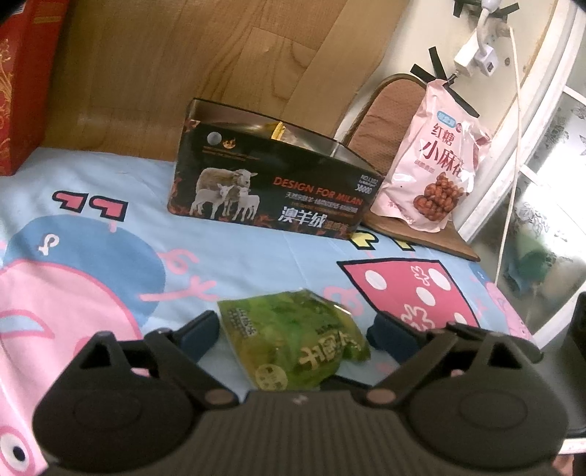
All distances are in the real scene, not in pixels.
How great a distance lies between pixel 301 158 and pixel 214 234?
0.317ft

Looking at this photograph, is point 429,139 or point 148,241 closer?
point 148,241

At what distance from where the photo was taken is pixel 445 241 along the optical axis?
44.0cm

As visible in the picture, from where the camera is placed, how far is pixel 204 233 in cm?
21.2

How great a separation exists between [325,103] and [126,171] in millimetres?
273

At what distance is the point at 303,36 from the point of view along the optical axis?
257 mm

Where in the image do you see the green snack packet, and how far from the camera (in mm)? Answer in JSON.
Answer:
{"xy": [296, 344], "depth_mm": 151}

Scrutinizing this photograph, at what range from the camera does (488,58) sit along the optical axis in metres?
0.272

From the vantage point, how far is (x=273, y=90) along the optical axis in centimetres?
30.9

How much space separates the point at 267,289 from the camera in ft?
0.635

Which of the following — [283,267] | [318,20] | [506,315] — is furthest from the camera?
[506,315]

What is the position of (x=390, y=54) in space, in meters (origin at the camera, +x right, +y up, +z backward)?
(0.137, 0.294, -0.312)

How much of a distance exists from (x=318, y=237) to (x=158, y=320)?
0.184 m

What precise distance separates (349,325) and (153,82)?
1.092 ft

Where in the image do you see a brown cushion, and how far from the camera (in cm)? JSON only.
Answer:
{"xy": [395, 110], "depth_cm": 37.0}

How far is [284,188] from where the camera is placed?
234 millimetres

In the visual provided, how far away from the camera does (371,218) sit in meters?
0.372

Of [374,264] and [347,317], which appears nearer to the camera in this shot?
[347,317]

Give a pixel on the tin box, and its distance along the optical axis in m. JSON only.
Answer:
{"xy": [271, 190], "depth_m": 0.232}

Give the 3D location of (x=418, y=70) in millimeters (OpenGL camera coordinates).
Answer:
(194, 294, -342)

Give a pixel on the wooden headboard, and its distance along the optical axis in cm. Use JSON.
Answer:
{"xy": [183, 73], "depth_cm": 25.2}
